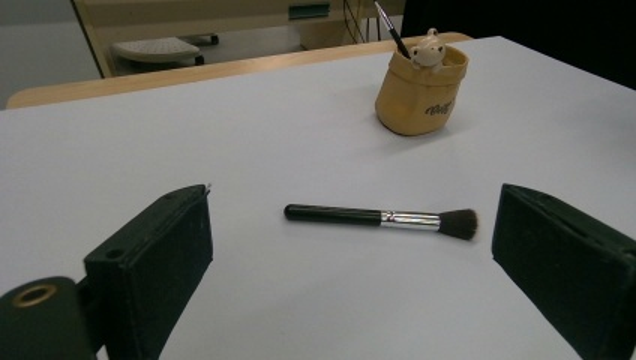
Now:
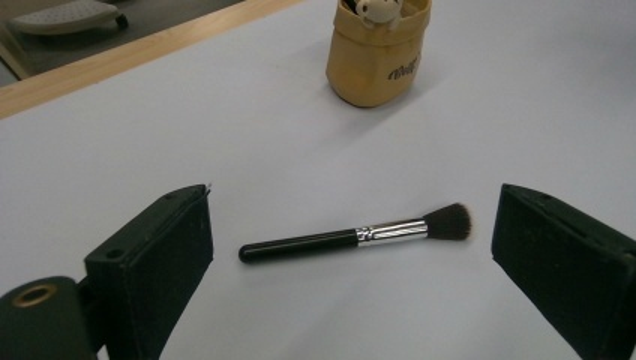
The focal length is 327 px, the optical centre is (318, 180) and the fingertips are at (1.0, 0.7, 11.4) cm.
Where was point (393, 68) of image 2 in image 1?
[431, 105]
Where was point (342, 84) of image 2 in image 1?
[386, 113]
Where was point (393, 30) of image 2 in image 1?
[435, 74]
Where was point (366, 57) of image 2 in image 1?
[410, 92]
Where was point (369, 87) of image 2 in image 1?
[408, 117]
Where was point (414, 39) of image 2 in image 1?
[451, 86]
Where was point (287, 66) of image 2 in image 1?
[343, 96]
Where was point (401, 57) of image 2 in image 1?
[438, 98]
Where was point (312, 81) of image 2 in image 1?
[362, 110]
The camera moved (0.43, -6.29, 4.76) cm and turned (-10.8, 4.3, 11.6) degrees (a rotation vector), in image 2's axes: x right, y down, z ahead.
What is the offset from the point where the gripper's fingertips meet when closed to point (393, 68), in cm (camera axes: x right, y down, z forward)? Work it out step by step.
Same point in image 1: (431, 105)
Lens distortion: small
Corrected for the turn = (431, 105) rotated by (10.8, -4.3, -11.6) degrees = (387, 19)
Shift in y = 19 - 68 = -49 px
Pixels from centre = 19 - 180 = -161 px
Depth = (focal length * move down - pixels from centre * move ahead) / shift = (327 * (-6.29) - (-161) * 4.76) / (-49) = (-2056.83 - (-766.36)) / (-49) = -1290.47 / (-49) = 26.3 cm
Right of the camera = (x - centre x) * depth / focal length = (393 - 318) * 26.3 / 327 = 6.0 cm
Down from the camera = (y - centre y) * depth / focal length = (68 - 180) * 26.3 / 327 = -9.0 cm
From the fingertips = (right, down, depth) - fingertips = (6.0, -9.0, 26.3) - (1.0, 0.7, 11.4) = (5.0, -9.7, 14.9) cm
Between the fingers? no
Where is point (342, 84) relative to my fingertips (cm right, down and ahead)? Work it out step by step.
Same point in image 1: (386, 113)
Lens distortion: small
Corrected for the turn = (386, 113) rotated by (10.8, -4.3, -11.6) degrees = (342, 36)
Shift in y = 36 - 84 = -48 px
Pixels from centre = 36 - 180 = -144 px
Depth = (focal length * move down - pixels from centre * move ahead) / shift = (327 * (-6.29) - (-144) * 4.76) / (-48) = (-2056.83 - (-685.44)) / (-48) = -1371.39 / (-48) = 28.6 cm
Right of the camera = (x - centre x) * depth / focal length = (342 - 318) * 28.6 / 327 = 2.1 cm
Down from the camera = (y - centre y) * depth / focal length = (84 - 180) * 28.6 / 327 = -8.4 cm
From the fingertips = (right, down, depth) - fingertips = (2.1, -8.4, 28.6) - (1.0, 0.7, 11.4) = (1.1, -9.1, 17.2) cm
Between the fingers? no
